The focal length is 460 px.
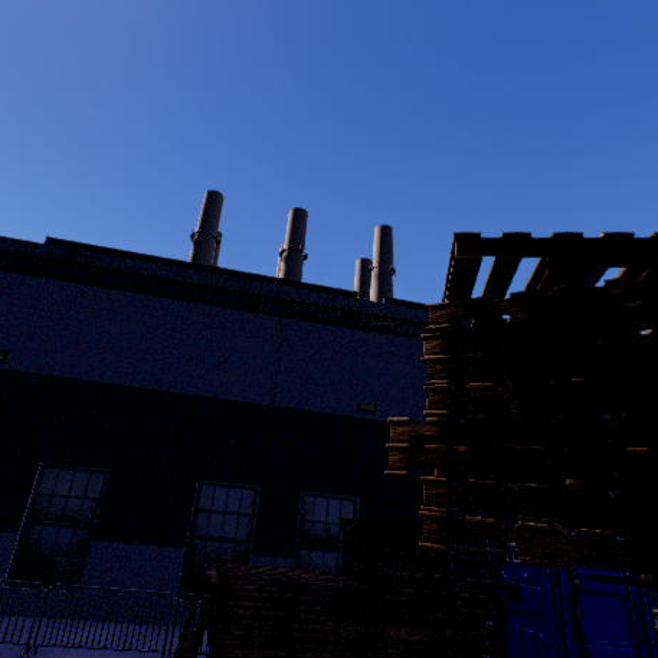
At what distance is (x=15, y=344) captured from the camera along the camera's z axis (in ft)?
35.7

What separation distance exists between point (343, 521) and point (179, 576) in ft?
14.9

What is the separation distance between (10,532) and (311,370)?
25.1 ft

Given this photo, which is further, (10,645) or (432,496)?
(10,645)

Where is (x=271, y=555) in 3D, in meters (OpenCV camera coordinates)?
(-1.35, 5.22, 10.50)

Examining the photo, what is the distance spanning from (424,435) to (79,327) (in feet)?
35.1

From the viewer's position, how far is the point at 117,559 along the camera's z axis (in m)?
9.77

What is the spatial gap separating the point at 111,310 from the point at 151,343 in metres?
1.40

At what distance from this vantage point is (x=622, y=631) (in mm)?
6200

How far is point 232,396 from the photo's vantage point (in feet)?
38.3

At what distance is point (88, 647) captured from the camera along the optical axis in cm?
694

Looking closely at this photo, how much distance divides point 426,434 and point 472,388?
1.52 ft

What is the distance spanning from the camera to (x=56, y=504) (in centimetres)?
999

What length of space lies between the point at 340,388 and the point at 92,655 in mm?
7619

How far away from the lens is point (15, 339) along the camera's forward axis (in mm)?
10929

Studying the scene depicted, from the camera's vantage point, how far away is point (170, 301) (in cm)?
1224

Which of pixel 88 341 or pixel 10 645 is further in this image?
pixel 88 341

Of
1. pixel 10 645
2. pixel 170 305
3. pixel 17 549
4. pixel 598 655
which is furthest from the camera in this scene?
pixel 170 305

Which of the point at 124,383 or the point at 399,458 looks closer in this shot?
the point at 399,458

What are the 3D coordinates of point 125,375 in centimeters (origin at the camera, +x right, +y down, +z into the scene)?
(-509, 117, 1125)

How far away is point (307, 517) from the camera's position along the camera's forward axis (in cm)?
1118

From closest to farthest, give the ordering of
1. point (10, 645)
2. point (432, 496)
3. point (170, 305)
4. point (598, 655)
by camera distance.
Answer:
point (432, 496) < point (598, 655) < point (10, 645) < point (170, 305)

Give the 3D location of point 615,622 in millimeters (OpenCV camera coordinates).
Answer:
(3754, 3882, 6221)
